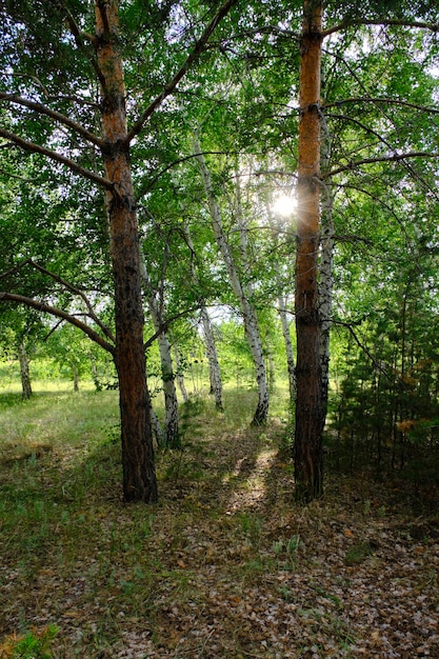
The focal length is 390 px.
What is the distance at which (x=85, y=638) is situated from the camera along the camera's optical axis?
3697mm

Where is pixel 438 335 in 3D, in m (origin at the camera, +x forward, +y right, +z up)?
(6.50, 3.68, -0.10)

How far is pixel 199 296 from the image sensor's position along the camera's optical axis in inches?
321

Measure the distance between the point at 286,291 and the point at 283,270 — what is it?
389 centimetres

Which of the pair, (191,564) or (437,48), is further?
(437,48)

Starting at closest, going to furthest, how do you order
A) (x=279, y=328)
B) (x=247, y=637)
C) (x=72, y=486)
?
(x=247, y=637), (x=72, y=486), (x=279, y=328)

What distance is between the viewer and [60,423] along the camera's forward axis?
1295 centimetres

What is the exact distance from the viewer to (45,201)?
883cm

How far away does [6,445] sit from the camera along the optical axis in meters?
10.3

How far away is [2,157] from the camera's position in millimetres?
8680

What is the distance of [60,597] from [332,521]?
3734 mm

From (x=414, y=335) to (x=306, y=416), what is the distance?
2.54m

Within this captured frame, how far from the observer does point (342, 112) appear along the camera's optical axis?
807cm

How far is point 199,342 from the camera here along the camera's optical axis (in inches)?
639

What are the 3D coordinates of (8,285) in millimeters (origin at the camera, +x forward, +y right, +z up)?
(6531, -3550, 737)

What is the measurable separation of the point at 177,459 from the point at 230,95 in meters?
10.4

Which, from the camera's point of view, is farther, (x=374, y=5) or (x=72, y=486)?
(x=72, y=486)

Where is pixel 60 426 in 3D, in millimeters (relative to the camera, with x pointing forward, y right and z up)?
(12406, -5091, -3119)

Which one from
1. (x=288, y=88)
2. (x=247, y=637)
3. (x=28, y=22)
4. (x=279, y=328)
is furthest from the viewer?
(x=279, y=328)

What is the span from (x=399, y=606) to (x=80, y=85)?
9.36 meters

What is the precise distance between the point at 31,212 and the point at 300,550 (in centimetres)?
786

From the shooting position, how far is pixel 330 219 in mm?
7316

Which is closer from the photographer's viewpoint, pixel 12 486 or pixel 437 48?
pixel 437 48
